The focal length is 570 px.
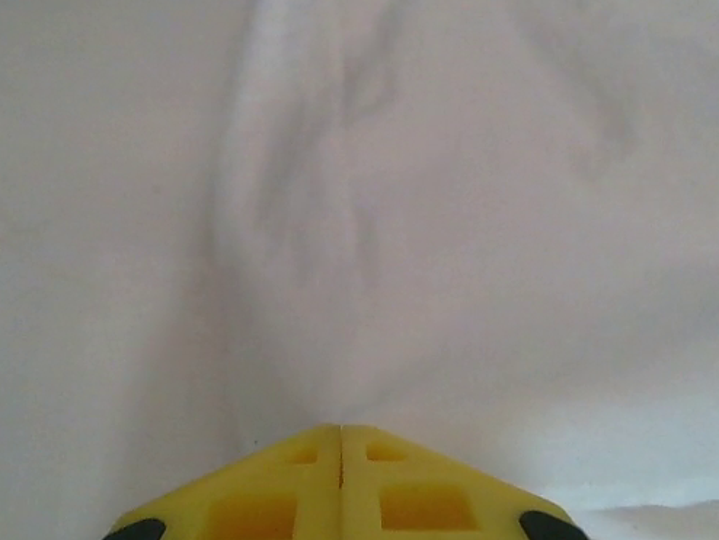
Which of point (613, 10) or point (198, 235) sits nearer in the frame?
point (198, 235)

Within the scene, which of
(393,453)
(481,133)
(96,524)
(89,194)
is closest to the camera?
(393,453)

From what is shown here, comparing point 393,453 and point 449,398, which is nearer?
point 393,453

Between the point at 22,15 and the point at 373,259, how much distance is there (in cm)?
16.3

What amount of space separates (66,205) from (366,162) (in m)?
0.106

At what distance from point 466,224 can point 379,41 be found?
8.2cm

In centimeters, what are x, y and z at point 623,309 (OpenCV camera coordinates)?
(9.1, 1.3, 20.3)

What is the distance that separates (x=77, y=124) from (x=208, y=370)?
0.101m

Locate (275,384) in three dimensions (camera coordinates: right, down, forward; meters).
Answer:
(-0.027, 0.037, 0.184)

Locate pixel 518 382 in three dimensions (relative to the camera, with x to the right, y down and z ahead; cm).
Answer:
(5.2, 3.7, 19.3)

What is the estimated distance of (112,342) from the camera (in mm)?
181

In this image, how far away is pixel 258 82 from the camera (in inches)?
8.32

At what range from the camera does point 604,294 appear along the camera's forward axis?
0.204 metres

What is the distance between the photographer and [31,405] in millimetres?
173

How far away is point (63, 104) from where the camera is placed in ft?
0.655

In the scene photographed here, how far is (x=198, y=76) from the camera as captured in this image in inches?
8.22

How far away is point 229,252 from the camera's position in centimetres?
19.3

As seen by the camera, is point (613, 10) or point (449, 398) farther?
point (613, 10)

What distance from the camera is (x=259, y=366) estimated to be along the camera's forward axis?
0.606 feet

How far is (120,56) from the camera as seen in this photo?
0.680 feet

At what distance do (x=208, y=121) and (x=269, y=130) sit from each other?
2.3 centimetres

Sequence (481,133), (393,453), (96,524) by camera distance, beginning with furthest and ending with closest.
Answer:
(481,133), (96,524), (393,453)

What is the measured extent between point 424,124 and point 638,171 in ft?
0.275
